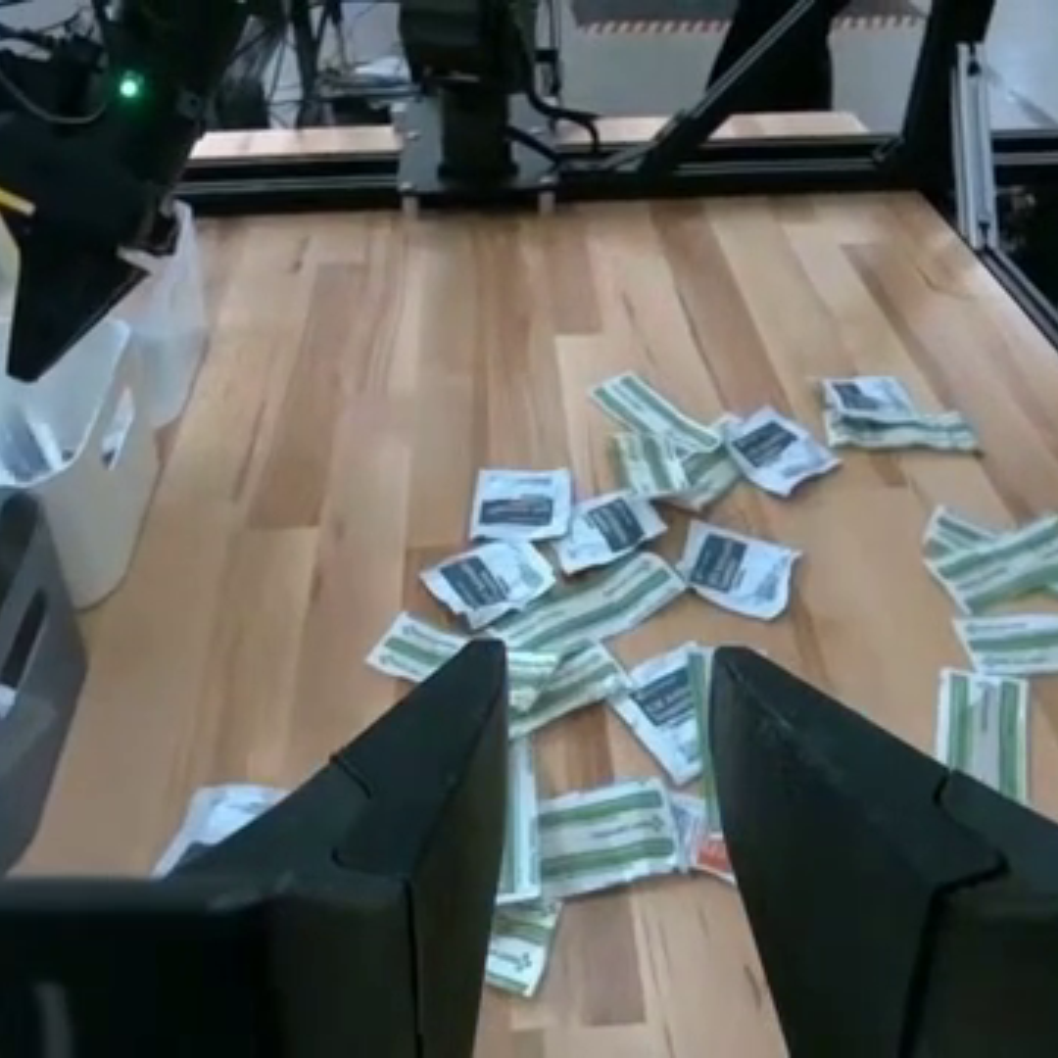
The true width of the white packet seen at (739,568) is 2.0 in.
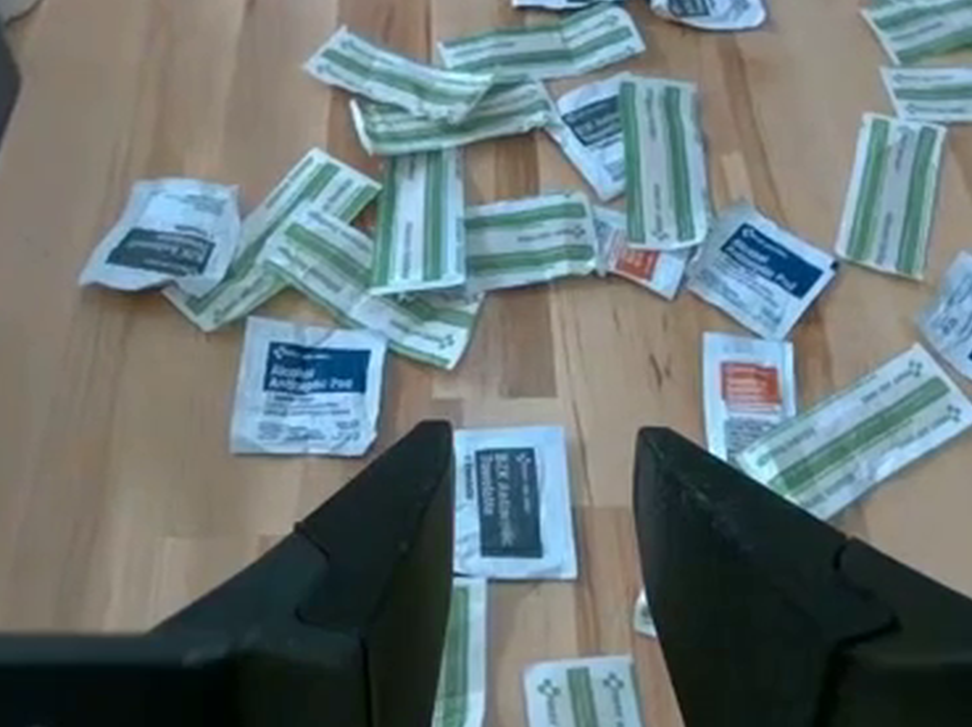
The true width of the green-and-white bandage strip seen at (414,264) is 1.3 in.
